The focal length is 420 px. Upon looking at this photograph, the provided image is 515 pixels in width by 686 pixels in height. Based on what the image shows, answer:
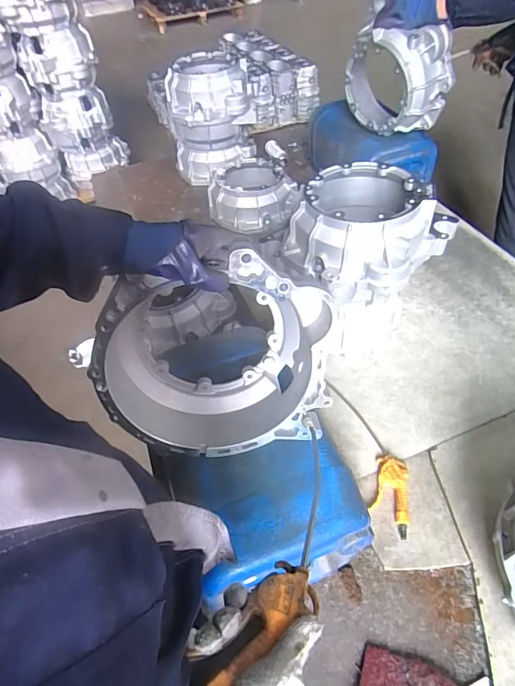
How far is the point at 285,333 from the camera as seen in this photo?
67.5 centimetres

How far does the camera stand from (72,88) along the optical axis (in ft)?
6.300

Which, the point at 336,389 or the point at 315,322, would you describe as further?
the point at 336,389

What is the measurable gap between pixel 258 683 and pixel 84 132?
7.621 ft

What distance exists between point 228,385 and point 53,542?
0.573 meters

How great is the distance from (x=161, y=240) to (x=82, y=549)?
0.347 meters

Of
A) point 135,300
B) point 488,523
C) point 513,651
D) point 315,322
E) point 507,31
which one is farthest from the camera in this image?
point 507,31

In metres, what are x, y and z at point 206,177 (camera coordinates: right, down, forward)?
(-0.202, -0.653, 1.665)

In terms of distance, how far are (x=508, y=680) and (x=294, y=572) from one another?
1.753 ft

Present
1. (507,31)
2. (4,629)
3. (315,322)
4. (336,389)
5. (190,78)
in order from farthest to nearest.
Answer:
(190,78) > (507,31) > (336,389) > (315,322) > (4,629)

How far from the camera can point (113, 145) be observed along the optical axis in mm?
2201

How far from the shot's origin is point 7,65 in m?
1.829

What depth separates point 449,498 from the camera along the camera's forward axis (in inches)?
32.49

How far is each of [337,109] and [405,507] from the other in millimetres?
1326

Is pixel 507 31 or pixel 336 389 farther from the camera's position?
pixel 507 31

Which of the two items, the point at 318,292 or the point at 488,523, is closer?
the point at 318,292

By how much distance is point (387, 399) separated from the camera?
98.5 cm

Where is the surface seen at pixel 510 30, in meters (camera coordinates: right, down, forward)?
(0.703, -0.868, 1.182)

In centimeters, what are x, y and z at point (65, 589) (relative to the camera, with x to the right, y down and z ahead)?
(-7.6, 9.8, 16.3)

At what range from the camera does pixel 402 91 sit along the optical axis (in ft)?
3.960

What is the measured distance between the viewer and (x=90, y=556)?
0.174 m

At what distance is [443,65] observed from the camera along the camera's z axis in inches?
43.76

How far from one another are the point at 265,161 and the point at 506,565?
4.552 ft
